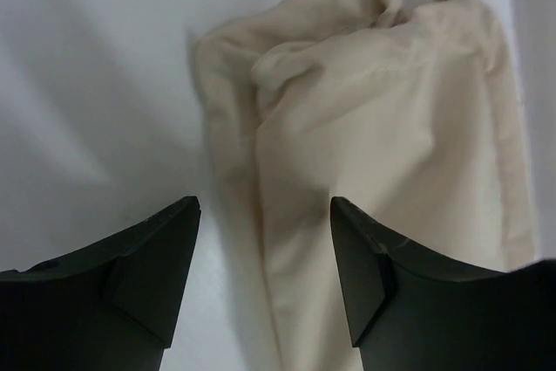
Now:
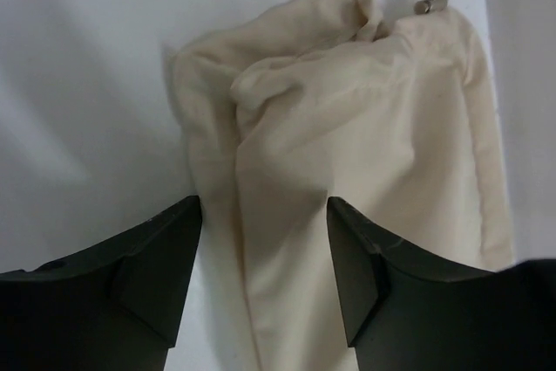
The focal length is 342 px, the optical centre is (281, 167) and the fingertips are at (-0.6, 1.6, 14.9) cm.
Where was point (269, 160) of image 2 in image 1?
[287, 140]
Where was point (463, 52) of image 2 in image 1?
[484, 39]
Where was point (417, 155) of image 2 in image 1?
[436, 142]
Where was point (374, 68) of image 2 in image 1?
[392, 51]
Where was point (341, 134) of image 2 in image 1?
[358, 116]
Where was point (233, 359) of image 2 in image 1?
[251, 340]
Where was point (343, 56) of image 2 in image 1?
[361, 38]
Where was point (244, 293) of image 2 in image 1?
[263, 273]
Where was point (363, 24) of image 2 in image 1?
[382, 11]
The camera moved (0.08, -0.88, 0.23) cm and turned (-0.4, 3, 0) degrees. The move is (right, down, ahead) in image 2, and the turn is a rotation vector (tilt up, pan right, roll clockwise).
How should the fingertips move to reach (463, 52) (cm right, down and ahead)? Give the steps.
In image 1: (484, 39)
Lens distortion: small, but the shift is too small to rely on once the turn is undone
Depth ≈ 22.3 cm
Right of the camera = (x − centre x) × depth / focal length = (463 − 281) × 22.3 / 342 = 11.9 cm
Down from the camera = (y − centre y) × depth / focal length = (52 − 167) × 22.3 / 342 = -7.5 cm
From the fingertips = (right, down, depth) − fingertips = (11.9, -7.5, 22.3) − (-0.6, 1.6, 14.9) = (12.5, -9.1, 7.4) cm
If I closed now, would that point be between the fingertips? no
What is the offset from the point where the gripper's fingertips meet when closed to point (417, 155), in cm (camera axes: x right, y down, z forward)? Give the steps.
In image 1: (436, 142)
Lens distortion: small
Without the rotation = (436, 142) rotated by (0.4, -3, 0) degrees = (415, 140)
Shift in y = 140 − 155 = -15 px
Pixels from centre = 140 − 167 = -27 px
Depth = (focal length × move down − pixels from centre × move ahead) / shift = (342 × (-0.88) − (-27) × 0.23) / (-15) = (-300.96 − (-6.21)) / (-15) = -294.75 / (-15) = 19.6 cm
Right of the camera = (x − centre x) × depth / focal length = (417 − 281) × 19.6 / 342 = 7.8 cm
Down from the camera = (y − centre y) × depth / focal length = (155 − 167) × 19.6 / 342 = -0.7 cm
From the fingertips = (right, down, depth) − fingertips = (7.8, -0.7, 19.6) − (-0.6, 1.6, 14.9) = (8.4, -2.3, 4.7) cm
If I closed now, would that point be between the fingertips? no
